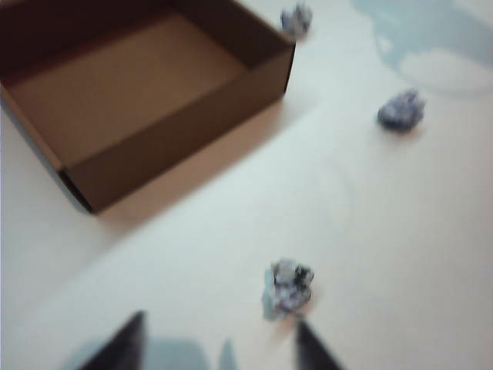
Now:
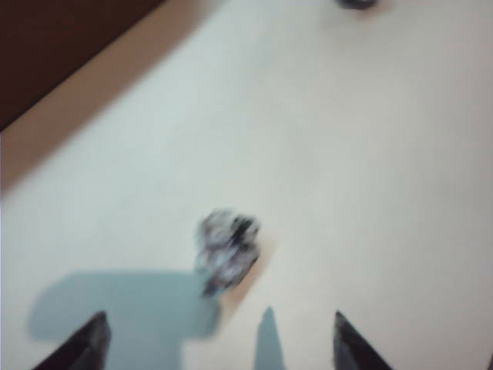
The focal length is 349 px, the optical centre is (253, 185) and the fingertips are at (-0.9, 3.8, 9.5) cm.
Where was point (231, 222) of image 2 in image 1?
[294, 268]
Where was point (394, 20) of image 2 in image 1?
[427, 143]
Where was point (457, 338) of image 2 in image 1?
out of view
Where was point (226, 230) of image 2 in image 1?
[290, 273]
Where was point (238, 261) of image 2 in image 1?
[296, 297]
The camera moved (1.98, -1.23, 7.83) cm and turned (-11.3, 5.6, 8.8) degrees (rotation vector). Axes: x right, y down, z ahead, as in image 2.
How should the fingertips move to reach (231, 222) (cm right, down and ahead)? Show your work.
Same point in image 1: (294, 268)
Lens distortion: small
Without the rotation = (294, 268) rotated by (11.3, -5.6, -8.8) degrees = (266, 193)
Disparity in x = 266 − 231 = 35 px
Pixels from centre = 266 − 253 = 13 px
Depth = (focal length × move right − pixels from centre × move ahead) / disparity = (349 × 1.98 − 13 × 7.83) / 35 = (691.02 − 101.79) / 35 = 589.23 / 35 = 16.8 cm
Right of the camera = (x − centre x) × depth / focal length = (231 − 253) × 16.8 / 349 = -1.1 cm
Down from the camera = (y − centre y) × depth / focal length = (222 − 185) × 16.8 / 349 = 1.8 cm
From the fingertips = (right, down, depth) − fingertips = (-1.1, 1.8, 16.8) − (-0.9, 3.8, 9.5) = (-0.2, -2.0, 7.3) cm
Between the fingers? no
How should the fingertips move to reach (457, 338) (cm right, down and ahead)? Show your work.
Same point in image 1: out of view, so can't triangulate
Depth ≈ 17.6 cm
Right of the camera = (x − centre x) × depth / focal length = (457 − 253) × 17.6 / 349 = 10.3 cm
Down from the camera = (y − centre y) × depth / focal length = (338 − 185) × 17.6 / 349 = 7.7 cm
From the fingertips = (right, down, depth) − fingertips = (10.3, 7.7, 17.6) − (-0.9, 3.8, 9.5) = (11.2, 3.9, 8.1) cm
Between the fingers? no
